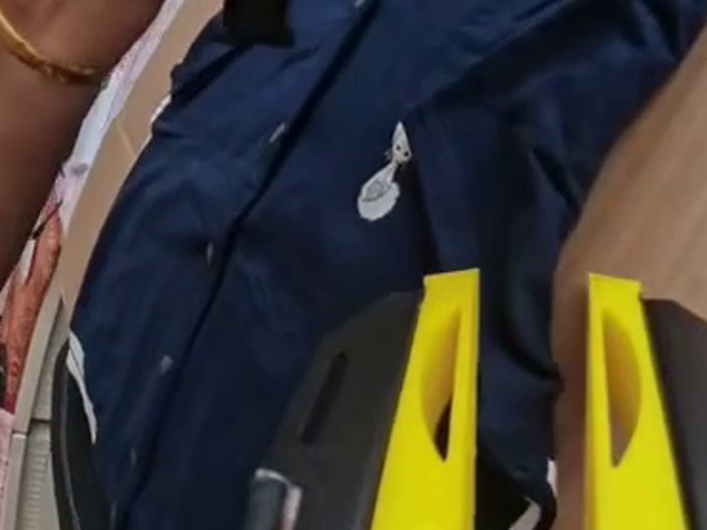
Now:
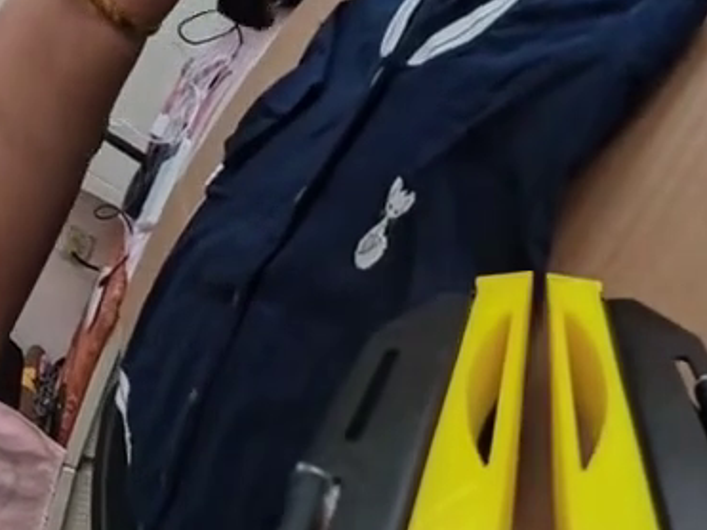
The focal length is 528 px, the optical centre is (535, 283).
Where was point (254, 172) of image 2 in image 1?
[211, 106]
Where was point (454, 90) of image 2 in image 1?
[464, 16]
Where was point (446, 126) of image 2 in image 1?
[463, 56]
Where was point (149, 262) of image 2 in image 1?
[90, 208]
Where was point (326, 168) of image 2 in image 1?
[309, 101]
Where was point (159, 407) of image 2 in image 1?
[123, 374]
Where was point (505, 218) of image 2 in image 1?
[564, 170]
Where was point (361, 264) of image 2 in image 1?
[367, 214]
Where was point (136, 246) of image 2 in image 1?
[69, 191]
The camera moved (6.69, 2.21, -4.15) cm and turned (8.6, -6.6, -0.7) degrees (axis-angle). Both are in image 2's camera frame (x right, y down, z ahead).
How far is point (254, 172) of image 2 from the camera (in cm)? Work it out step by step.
In image 1: (211, 106)
Lens distortion: too large to triangulate
Depth ≈ 71.0 cm
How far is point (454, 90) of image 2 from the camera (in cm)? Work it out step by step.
In image 1: (464, 16)
Lens distortion: too large to triangulate
Depth ≈ 44.8 cm
